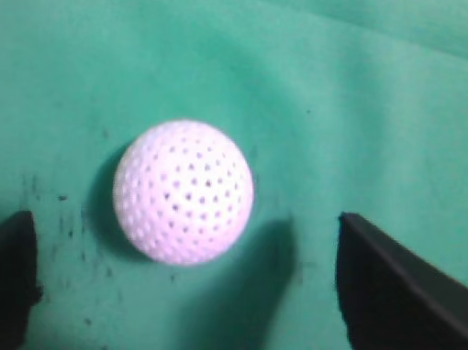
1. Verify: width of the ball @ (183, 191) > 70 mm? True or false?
false
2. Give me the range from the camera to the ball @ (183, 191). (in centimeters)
Close to 11.8 cm.
